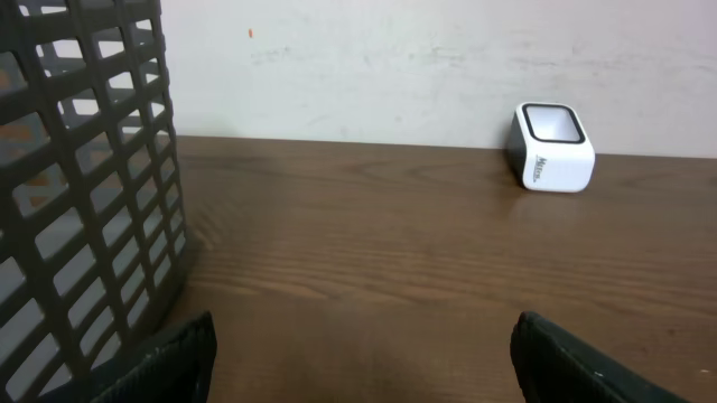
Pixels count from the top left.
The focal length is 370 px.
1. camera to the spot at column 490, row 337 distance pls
0.290 metres
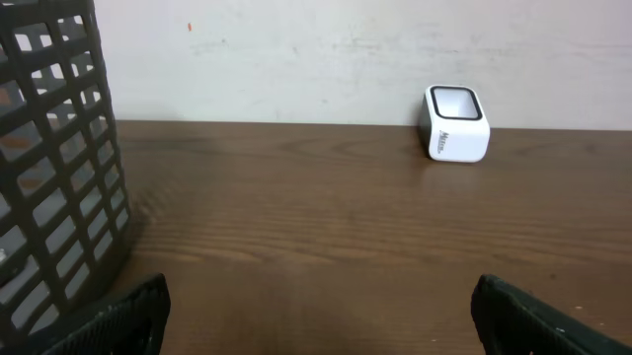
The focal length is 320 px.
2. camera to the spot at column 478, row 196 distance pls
0.425 metres
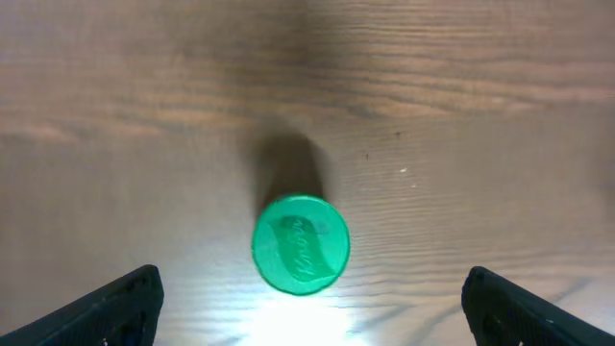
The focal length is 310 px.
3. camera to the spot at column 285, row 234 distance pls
0.201 metres
